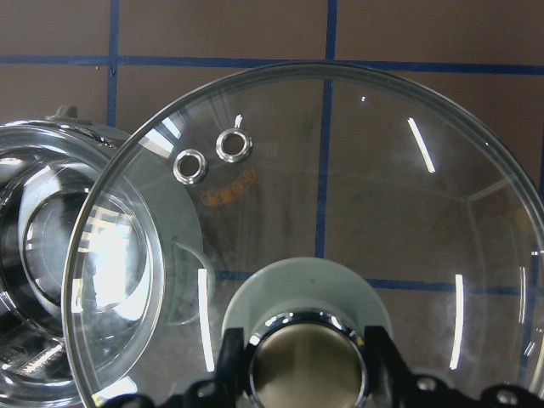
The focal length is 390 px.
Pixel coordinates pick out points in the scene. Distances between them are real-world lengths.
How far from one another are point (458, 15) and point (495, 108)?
10.6 centimetres

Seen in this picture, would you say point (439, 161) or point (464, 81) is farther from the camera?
point (464, 81)

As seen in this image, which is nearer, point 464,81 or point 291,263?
point 291,263

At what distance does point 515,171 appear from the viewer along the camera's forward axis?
0.204 m

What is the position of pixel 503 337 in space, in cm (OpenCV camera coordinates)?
(15.0, 9.0, 25.9)

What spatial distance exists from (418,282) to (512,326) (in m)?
0.107

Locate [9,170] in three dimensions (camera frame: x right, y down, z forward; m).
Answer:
(-0.247, -0.029, 0.360)

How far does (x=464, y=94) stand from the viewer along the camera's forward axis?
0.419 metres

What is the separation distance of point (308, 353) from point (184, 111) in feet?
0.468

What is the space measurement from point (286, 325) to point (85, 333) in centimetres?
14.5

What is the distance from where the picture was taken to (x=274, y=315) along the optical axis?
0.139m

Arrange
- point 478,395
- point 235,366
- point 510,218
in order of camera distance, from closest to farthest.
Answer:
1. point 235,366
2. point 510,218
3. point 478,395

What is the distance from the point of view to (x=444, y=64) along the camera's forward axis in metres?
0.418

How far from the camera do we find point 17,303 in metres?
0.406

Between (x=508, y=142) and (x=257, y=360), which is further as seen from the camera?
(x=508, y=142)

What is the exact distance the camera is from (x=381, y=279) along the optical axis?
1.340 feet

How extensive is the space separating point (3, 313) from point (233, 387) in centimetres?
39.1

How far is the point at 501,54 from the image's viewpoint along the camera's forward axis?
1.359 feet

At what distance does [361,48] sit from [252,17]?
0.405ft

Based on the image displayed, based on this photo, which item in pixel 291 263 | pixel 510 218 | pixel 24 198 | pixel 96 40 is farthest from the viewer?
pixel 96 40

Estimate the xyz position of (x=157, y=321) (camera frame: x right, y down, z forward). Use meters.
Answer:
(-0.077, 0.077, 0.252)

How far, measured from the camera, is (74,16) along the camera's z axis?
0.438m

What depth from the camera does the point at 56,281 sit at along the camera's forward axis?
41.6 cm
